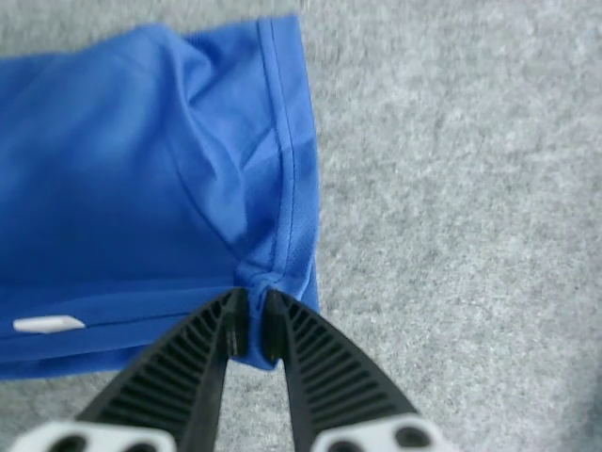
Pixel (389, 200) is more remote from the camera than pixel (264, 107) by 2.6 cm.
The distance between the lens and pixel (319, 135) is 20.0 cm.
Seen from the camera, pixel (74, 154) lies at a depth of 16.7 cm.
Straight-line distance, pixel (74, 154) to pixel (475, 403): 19.9 cm.
Seen from the camera, pixel (132, 46) lies at a depth of 17.2 cm.
Of pixel (475, 403) and pixel (366, 405), the one in front from the camera's view is pixel (366, 405).
